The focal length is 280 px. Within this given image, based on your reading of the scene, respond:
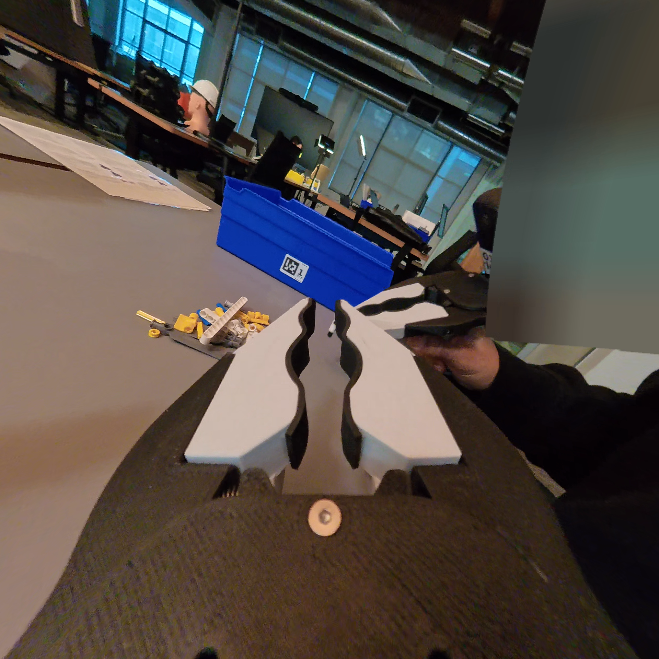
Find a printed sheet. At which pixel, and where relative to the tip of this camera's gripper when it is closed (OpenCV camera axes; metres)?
(107, 171), offset (-0.396, -0.268, 0.341)

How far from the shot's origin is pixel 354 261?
0.40 m

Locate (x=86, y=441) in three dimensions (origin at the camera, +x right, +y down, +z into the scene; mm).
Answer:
(-124, 57, 141)

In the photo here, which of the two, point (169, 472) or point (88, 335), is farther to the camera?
point (88, 335)

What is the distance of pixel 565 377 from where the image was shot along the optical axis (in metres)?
0.29

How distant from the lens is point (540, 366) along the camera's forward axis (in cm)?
30.4

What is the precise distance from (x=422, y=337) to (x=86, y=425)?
0.25m

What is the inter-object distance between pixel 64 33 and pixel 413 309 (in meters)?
0.47

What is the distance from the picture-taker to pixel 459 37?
132.82 inches

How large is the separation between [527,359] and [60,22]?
4.03 m

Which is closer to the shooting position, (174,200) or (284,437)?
(284,437)

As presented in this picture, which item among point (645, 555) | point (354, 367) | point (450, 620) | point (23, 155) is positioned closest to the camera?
point (450, 620)

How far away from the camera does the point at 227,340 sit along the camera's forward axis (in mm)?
249

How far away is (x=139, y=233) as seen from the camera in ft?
1.17

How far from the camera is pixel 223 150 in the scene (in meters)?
2.02

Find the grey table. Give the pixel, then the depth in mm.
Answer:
(89, 303), 219 mm

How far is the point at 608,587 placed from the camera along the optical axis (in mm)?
160

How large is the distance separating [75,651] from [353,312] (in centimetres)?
10.7

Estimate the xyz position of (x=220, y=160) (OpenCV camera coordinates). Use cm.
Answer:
(-91.1, -141.2, 230.5)

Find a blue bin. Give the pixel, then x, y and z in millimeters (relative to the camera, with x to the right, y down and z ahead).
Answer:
[303, 246], at (-39, -123, 409)
